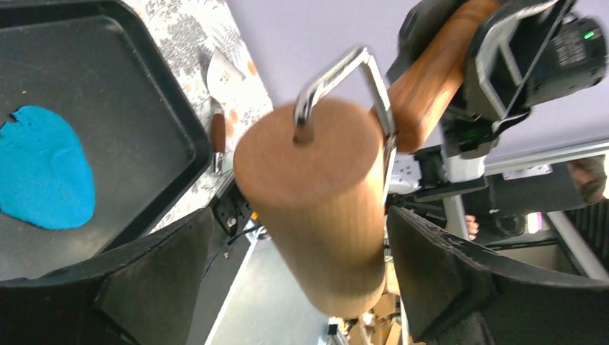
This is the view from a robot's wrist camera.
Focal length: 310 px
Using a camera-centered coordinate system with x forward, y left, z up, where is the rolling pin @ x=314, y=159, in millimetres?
(76, -2, 4)

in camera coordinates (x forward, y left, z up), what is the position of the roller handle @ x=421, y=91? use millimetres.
(144, -54, 39)

